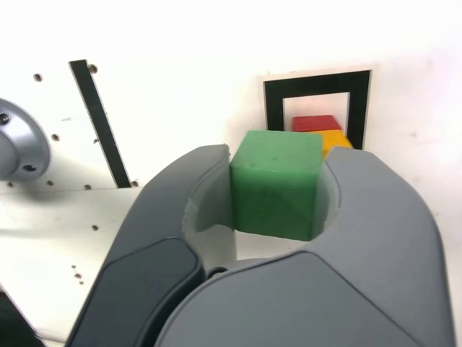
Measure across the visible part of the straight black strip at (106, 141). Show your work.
Actual size ≈ 14.7 cm
Endpoints: (77, 61), (123, 187)
Size in the image = √((123 − 77)² + (187 − 61)²) = 134 px
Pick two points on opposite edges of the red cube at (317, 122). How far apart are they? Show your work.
Actual size ≈ 4.1 cm
Endpoints: (292, 124), (337, 122)
Size in the image = √((337 − 292)² + (124 − 122)²) = 45 px
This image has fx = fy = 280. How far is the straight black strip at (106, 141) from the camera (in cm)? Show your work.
Distance = focal length × actual size ÷ size in the image = 280 × 14.7 ÷ 134 = 30.7 cm
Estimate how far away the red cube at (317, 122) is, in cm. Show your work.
Distance = focal length × actual size ÷ size in the image = 280 × 4.1 ÷ 45 = 25.5 cm
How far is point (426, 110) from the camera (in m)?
0.266
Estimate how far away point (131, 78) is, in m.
0.281
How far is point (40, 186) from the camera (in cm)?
36.2
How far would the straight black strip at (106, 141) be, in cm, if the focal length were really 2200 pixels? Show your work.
Distance = focal length × actual size ÷ size in the image = 2200 × 14.7 ÷ 134 = 241.3 cm
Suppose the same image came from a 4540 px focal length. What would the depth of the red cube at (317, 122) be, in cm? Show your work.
Distance = focal length × actual size ÷ size in the image = 4540 × 4.1 ÷ 45 = 413.6 cm
